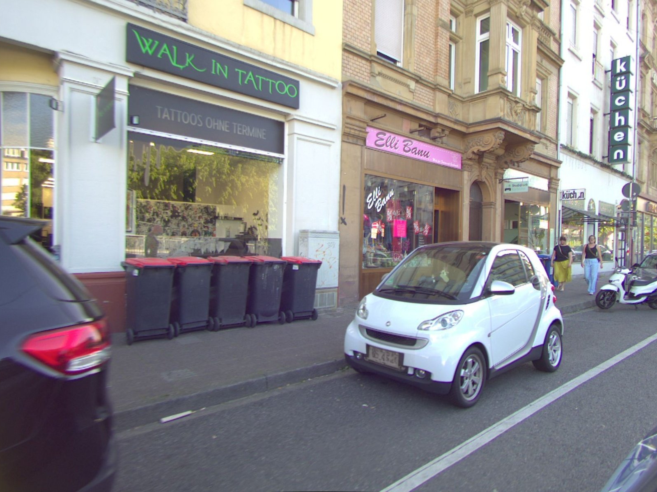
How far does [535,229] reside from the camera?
15948mm

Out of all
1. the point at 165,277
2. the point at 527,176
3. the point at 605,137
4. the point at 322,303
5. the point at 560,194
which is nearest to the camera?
the point at 165,277

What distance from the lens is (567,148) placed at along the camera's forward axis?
53.7ft

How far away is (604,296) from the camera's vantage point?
36.3 feet

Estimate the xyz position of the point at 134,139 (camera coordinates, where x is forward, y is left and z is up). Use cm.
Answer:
(600, 288, 153)

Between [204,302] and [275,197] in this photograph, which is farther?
[275,197]

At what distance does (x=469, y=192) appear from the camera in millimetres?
11530

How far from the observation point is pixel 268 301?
21.1 ft

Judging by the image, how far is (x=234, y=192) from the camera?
11.0 metres

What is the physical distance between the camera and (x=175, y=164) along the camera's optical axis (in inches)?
453

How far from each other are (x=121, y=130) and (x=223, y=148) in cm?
169

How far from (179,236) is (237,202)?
192cm

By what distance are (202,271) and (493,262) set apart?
12.6ft

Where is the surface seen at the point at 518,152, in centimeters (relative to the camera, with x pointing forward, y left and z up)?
(1258, -584, 276)

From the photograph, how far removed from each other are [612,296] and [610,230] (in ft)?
43.5

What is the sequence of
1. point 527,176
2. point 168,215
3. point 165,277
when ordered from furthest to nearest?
point 527,176 > point 168,215 > point 165,277

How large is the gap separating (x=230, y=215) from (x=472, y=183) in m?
6.86

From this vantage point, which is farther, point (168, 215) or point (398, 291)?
point (168, 215)

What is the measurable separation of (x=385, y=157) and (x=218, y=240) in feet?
14.9

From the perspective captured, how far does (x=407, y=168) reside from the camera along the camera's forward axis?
9.71m

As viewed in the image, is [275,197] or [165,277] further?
[275,197]

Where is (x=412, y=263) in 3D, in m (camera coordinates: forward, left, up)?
(4.98, -1.02, -0.21)

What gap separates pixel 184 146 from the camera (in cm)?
647
